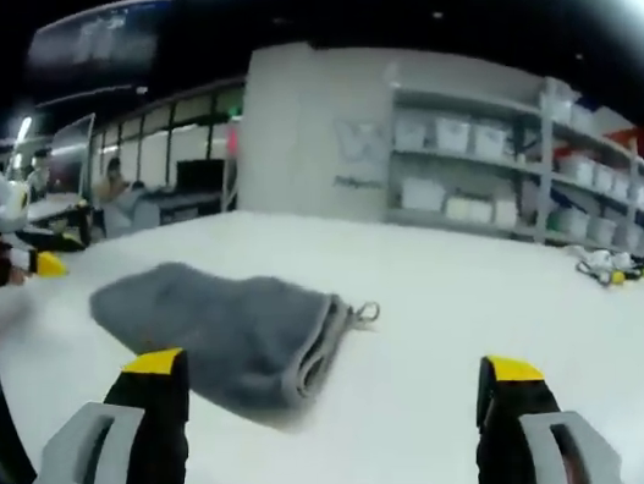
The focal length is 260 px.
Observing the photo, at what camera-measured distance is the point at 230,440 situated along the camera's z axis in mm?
138

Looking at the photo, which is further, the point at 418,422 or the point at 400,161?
the point at 400,161

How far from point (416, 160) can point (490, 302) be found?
2580mm

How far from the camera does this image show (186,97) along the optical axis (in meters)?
3.806

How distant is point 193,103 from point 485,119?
183.31 inches

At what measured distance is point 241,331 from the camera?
237 mm

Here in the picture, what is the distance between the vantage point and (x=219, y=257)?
552 mm

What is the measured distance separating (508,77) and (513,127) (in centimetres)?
69.9

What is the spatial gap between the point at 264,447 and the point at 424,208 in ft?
8.329

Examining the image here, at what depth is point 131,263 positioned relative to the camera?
455 millimetres

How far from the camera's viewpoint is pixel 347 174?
2.927m

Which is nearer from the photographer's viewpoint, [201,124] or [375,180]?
[375,180]

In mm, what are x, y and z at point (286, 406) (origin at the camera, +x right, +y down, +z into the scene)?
(-27, 122, 164)

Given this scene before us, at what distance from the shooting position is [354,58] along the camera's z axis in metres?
2.568

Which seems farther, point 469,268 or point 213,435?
point 469,268

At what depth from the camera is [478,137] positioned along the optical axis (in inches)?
71.62

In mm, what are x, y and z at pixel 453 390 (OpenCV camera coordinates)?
(124, 141, 194)

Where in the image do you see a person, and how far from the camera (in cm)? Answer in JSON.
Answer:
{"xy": [115, 192], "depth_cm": 220.4}
